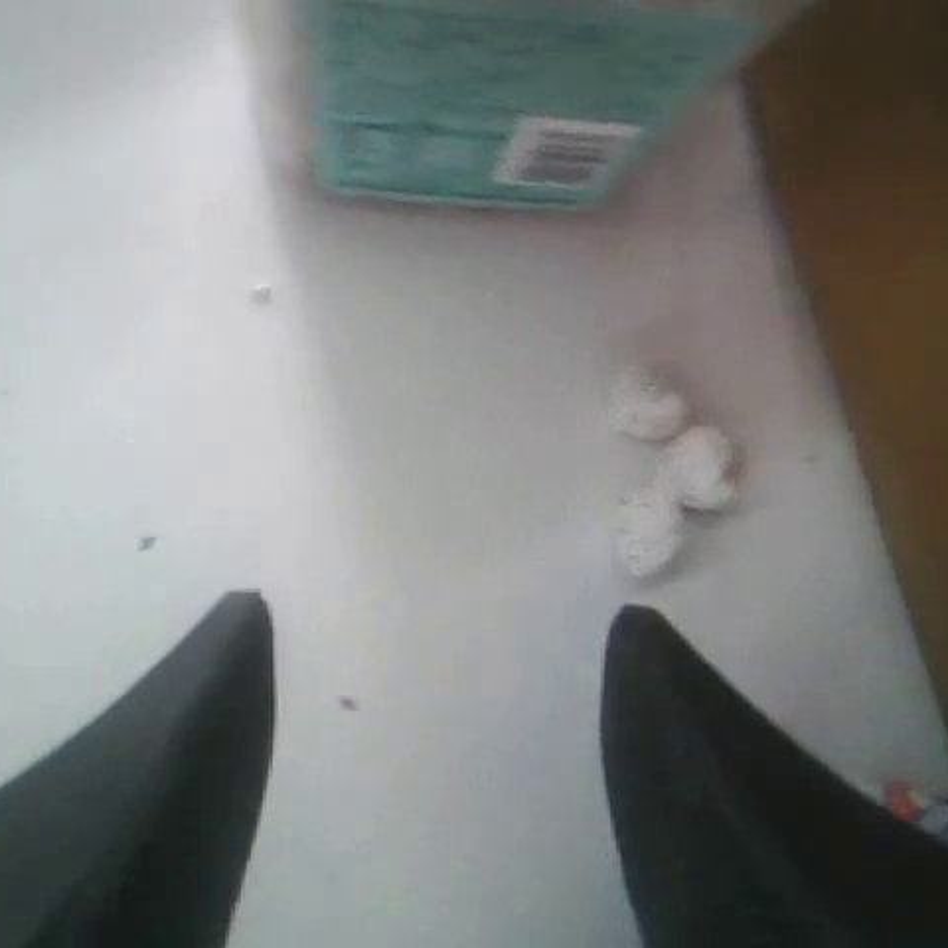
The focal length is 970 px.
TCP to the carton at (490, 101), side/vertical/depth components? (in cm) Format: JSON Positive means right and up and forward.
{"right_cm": 0.9, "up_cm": 6.6, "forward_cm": 7.5}

